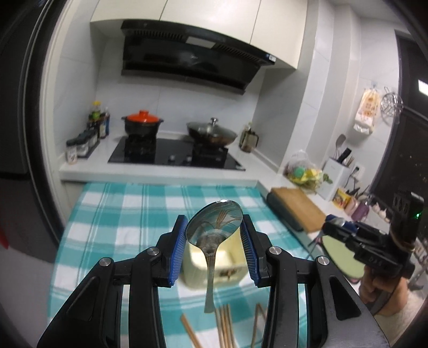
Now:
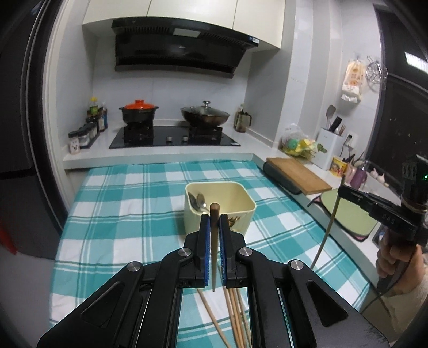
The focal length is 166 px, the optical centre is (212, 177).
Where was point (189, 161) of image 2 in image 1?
[191, 185]
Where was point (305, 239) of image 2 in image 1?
hidden
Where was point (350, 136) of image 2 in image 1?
[357, 168]
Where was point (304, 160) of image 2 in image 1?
[308, 189]
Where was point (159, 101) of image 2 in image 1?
[164, 112]
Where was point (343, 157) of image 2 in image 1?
[348, 189]
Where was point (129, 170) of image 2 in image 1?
[128, 190]
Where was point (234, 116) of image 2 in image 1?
[240, 135]
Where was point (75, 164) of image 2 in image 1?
[72, 176]
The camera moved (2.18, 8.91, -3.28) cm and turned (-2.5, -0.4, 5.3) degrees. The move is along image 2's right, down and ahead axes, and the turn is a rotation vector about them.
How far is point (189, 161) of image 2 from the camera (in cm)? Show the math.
Match in image 1: (191, 185)
Lens distortion: small
Corrected for the turn = (191, 185) rotated by (2.5, 0.4, -5.3) degrees = (193, 180)
Parallax in y = 180 − 161 = 19 px
Pixels from centre = 180 − 177 = 3 px
Depth = (focal length × move down − pixels from centre × move ahead) ÷ parallax = (166 × 8.91 − 3 × (-3.28)) ÷ 19 = (1479.06 − (-9.84)) ÷ 19 = 1488.9 ÷ 19 = 78.4 cm
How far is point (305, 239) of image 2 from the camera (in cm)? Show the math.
Match in image 1: hidden, so can't triangulate
Depth ≈ 45.4 cm
